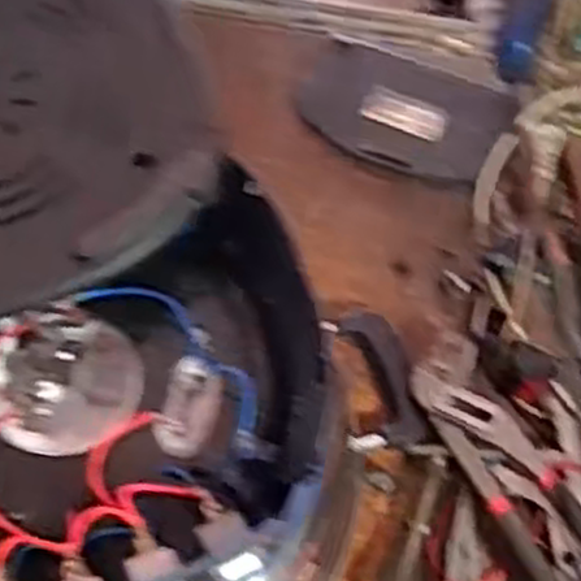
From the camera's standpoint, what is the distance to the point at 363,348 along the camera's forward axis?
2.304 feet

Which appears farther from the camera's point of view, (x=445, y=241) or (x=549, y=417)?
(x=445, y=241)

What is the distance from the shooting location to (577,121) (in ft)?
2.59

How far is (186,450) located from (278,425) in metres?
0.05

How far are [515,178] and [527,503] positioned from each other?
0.801 feet

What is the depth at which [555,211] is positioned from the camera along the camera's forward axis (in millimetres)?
760

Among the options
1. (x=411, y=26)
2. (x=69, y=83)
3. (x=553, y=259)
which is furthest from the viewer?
(x=411, y=26)

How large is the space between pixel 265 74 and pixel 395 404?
278 millimetres

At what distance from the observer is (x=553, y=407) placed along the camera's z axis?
66.7 cm

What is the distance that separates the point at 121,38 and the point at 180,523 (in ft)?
0.85

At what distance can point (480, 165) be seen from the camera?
0.76m

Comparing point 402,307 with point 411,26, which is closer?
point 402,307

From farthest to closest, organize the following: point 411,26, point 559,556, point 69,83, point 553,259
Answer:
point 411,26
point 553,259
point 559,556
point 69,83

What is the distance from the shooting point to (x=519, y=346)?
2.294ft

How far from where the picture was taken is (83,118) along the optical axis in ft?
1.77

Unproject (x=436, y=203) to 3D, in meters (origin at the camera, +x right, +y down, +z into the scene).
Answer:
(0.109, -0.064, 0.760)

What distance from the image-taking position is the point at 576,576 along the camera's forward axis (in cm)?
61.5

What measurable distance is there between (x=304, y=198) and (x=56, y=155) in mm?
264

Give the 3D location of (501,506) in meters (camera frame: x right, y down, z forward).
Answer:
(0.134, 0.137, 0.631)

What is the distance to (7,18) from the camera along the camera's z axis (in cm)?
57.0

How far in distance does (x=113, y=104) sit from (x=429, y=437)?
0.961 feet

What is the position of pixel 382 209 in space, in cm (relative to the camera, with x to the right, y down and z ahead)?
(6.9, -5.9, 75.9)
